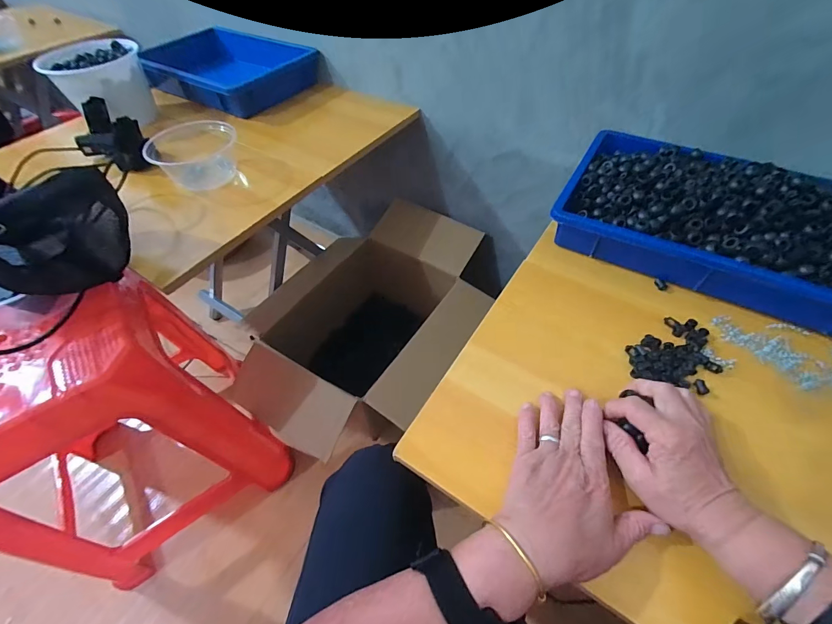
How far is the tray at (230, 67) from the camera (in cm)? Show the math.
Opposite edges: (143, 50), (310, 88)
Real size: about 39.0 cm
Size in pixels = sqrt((310 - 143)^2 + (88 - 50)^2) = 171 px
Focal length: about 360 px
Depth = focal length * real size / size in pixels = 360 * 39.0 / 171 = 82.1 cm
